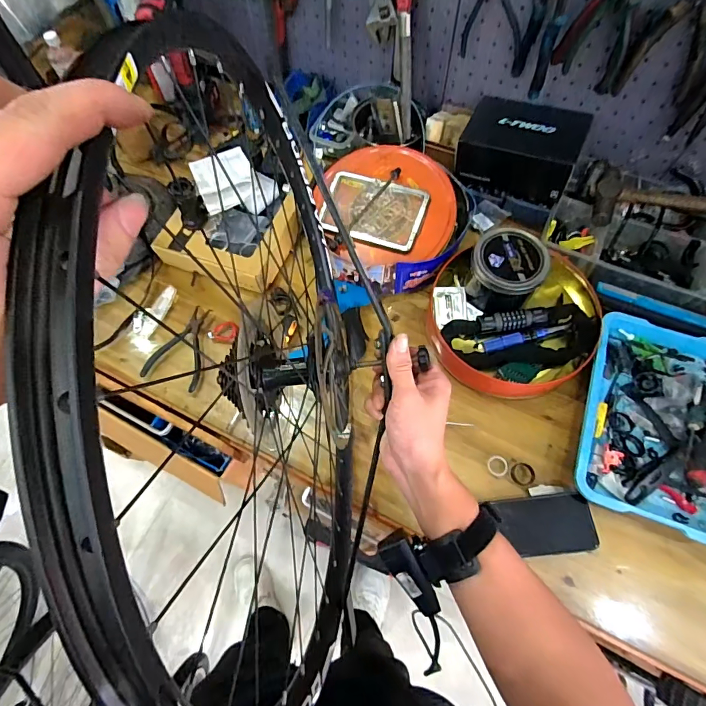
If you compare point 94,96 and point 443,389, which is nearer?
point 94,96

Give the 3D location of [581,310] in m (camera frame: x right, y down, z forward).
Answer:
(0.399, -0.074, 0.726)

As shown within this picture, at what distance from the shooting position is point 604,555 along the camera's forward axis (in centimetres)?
60.6

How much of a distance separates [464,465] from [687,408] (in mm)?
356

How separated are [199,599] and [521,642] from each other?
128.7 centimetres

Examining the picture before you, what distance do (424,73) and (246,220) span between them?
465 mm

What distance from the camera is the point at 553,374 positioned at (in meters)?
0.741

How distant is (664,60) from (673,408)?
538 mm

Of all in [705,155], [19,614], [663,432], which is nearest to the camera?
[663,432]

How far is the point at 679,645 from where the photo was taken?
0.574 m

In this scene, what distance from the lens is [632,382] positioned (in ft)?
2.242

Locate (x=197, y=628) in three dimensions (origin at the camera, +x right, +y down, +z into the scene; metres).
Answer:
(-0.478, 0.844, 1.285)

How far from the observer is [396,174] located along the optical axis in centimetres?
78.0

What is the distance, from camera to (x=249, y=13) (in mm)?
903

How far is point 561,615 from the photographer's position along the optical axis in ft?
1.067

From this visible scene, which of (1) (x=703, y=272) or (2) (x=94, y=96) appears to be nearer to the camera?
(2) (x=94, y=96)

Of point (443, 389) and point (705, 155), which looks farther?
point (705, 155)

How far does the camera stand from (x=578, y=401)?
2.258 feet

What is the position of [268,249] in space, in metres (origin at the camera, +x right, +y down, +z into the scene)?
(-0.160, -0.197, 0.789)

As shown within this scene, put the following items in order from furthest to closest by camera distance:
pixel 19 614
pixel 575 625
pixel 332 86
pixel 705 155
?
pixel 19 614 > pixel 332 86 > pixel 705 155 > pixel 575 625

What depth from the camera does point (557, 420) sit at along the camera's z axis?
0.685 meters

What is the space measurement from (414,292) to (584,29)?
18.32 inches

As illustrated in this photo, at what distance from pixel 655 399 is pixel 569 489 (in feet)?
0.663
